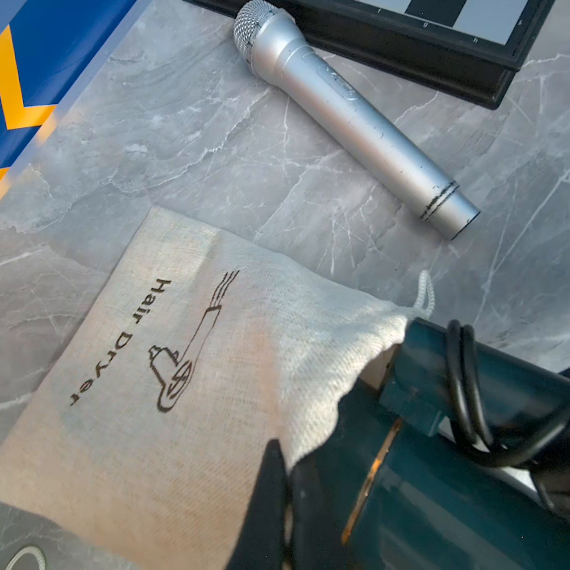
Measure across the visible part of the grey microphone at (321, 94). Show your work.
Actual span ~ 22.8 cm
Edge pixels: (239, 11), (458, 232)
Span in the image = sqrt((458 - 239)**2 + (232 - 11)**2) = 311 px
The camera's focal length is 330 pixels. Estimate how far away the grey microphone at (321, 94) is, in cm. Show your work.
Depth = focal length * actual span / span in the image = 330 * 22.8 / 311 = 24.2 cm
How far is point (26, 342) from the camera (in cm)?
29.1
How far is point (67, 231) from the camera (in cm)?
30.6
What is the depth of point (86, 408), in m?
0.234
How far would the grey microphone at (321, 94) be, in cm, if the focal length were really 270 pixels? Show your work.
Depth = focal length * actual span / span in the image = 270 * 22.8 / 311 = 19.8 cm
